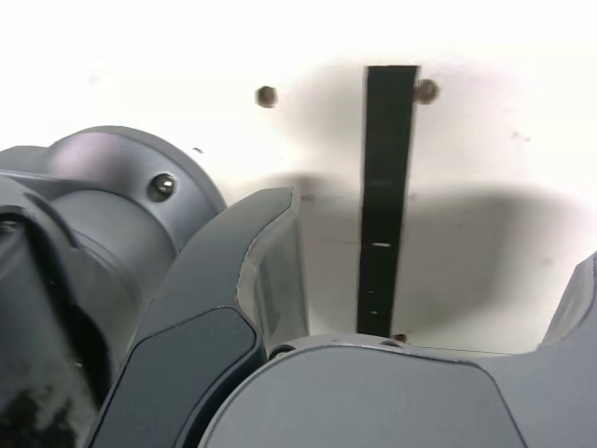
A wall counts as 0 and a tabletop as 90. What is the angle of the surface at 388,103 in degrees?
90 deg.
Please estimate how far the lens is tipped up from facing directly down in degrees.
30 deg.
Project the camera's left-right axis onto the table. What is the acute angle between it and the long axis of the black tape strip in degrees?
87 deg.
